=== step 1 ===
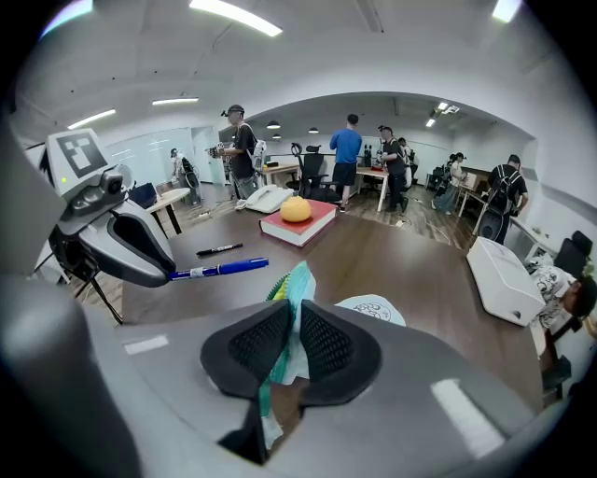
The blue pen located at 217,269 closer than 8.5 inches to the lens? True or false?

true

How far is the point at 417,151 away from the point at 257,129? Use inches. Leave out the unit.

240.4

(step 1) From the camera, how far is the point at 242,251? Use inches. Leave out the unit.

15.4

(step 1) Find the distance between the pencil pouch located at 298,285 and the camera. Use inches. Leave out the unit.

4.9

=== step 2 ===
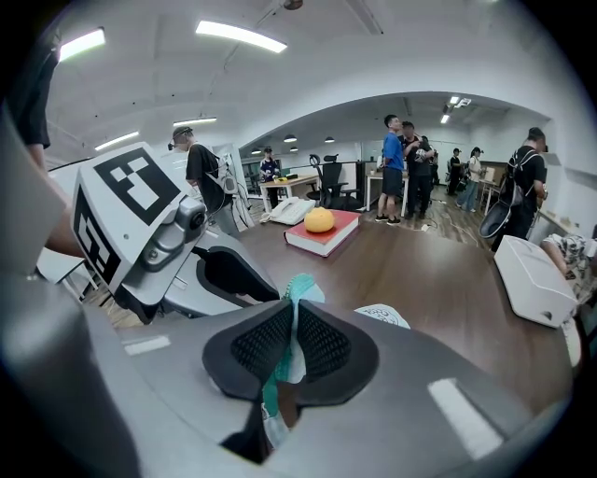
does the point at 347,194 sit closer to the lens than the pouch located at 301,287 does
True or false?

false

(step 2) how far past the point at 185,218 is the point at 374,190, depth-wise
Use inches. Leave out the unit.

113.6

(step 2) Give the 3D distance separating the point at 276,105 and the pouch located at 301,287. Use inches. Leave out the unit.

173.0

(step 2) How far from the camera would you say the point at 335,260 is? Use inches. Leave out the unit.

15.2

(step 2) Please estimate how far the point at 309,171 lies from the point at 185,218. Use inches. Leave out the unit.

131.3

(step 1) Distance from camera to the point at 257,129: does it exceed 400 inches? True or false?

false

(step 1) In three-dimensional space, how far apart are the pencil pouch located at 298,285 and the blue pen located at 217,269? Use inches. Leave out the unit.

3.2

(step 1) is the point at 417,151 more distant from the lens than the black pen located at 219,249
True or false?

true

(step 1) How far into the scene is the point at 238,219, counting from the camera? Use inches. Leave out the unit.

22.9

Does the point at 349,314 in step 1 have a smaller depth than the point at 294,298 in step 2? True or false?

true

